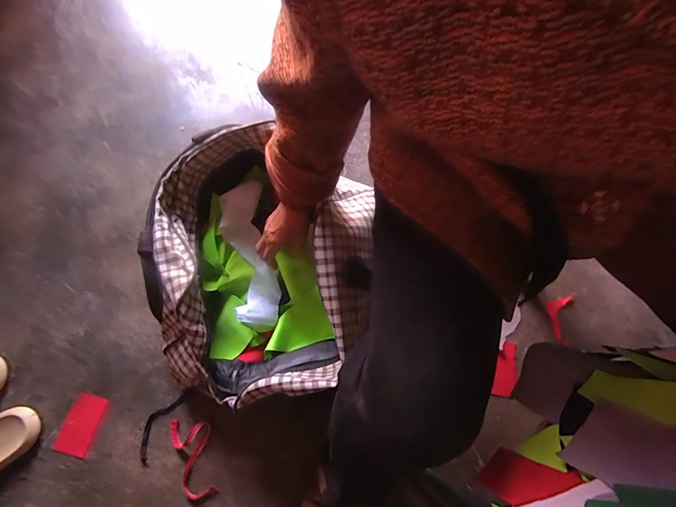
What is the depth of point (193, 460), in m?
0.61
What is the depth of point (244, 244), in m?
0.61
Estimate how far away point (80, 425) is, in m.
0.64
